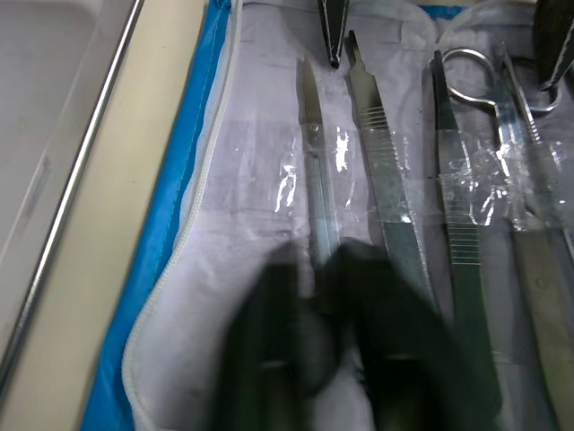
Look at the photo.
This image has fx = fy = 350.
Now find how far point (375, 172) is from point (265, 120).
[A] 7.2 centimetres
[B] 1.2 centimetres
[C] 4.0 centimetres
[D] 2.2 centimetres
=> C
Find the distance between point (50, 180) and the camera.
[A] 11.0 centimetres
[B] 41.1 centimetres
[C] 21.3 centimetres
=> A
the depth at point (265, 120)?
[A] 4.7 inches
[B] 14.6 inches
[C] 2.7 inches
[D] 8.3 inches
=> A
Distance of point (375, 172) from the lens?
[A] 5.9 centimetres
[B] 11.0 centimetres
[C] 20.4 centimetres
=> B
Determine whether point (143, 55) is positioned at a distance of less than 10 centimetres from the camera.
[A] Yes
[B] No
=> B
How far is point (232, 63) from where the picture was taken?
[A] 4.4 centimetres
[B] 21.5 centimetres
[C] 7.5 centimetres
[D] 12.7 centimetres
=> D
